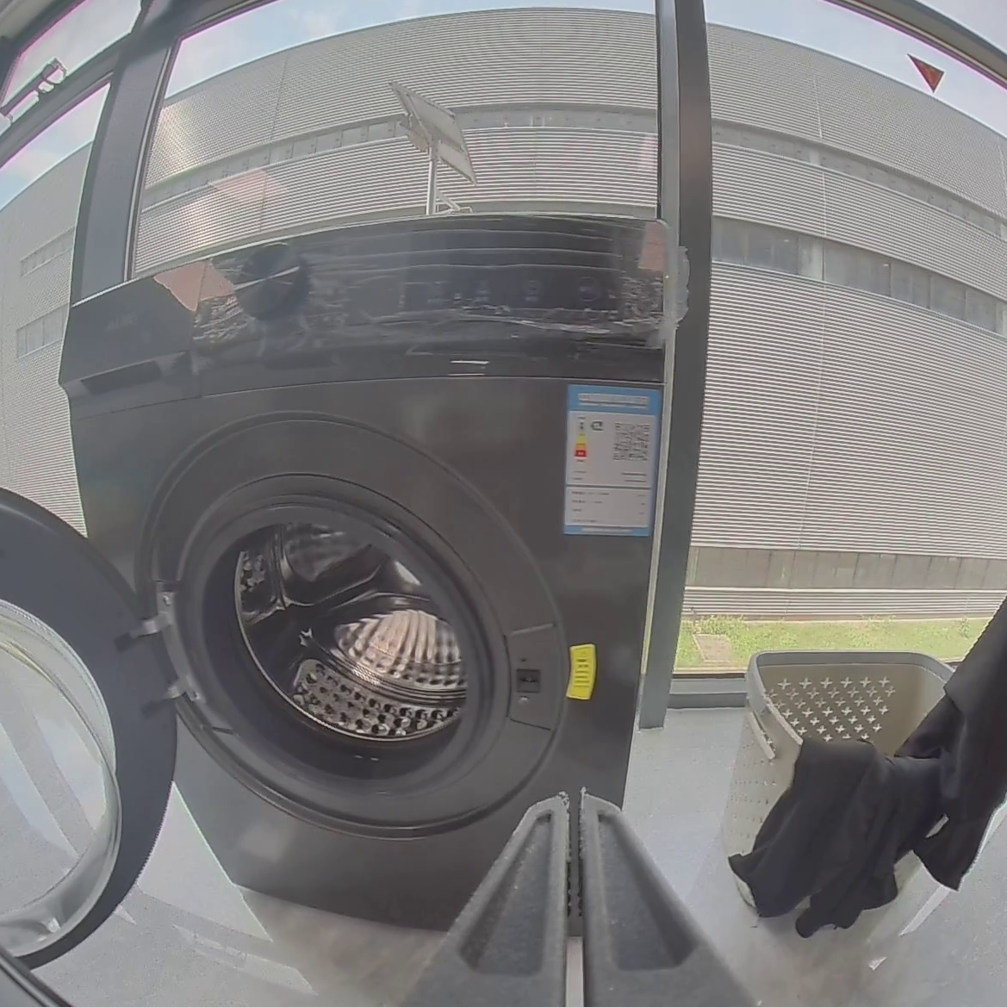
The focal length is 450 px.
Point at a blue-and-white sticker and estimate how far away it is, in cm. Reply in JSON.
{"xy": [612, 425], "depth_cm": 30.8}
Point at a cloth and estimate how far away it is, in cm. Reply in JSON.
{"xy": [854, 811], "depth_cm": 40.7}
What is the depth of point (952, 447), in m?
0.911
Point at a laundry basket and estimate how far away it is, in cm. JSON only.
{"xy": [802, 696], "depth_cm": 67.8}
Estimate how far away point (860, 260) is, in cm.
76.9
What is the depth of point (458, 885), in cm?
47.2
